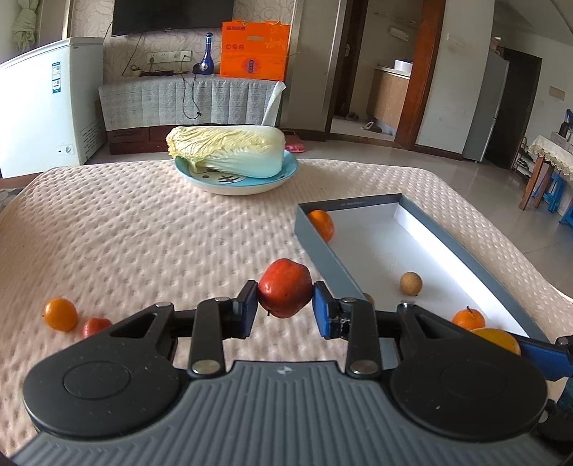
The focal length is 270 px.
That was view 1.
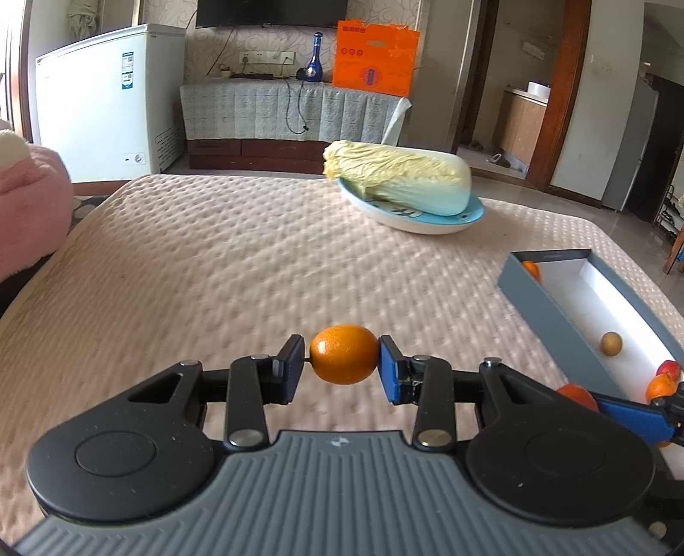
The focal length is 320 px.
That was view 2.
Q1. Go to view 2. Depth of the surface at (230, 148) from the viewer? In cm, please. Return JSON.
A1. {"result_cm": 157.8}

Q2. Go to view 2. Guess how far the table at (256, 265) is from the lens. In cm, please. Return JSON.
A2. {"result_cm": 28.8}

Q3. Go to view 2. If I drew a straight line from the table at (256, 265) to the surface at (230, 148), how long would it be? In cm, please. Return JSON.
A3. {"result_cm": 153.5}

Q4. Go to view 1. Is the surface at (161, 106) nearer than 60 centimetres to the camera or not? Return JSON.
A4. {"result": false}

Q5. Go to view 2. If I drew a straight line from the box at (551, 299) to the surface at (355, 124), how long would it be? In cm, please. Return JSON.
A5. {"result_cm": 152.3}

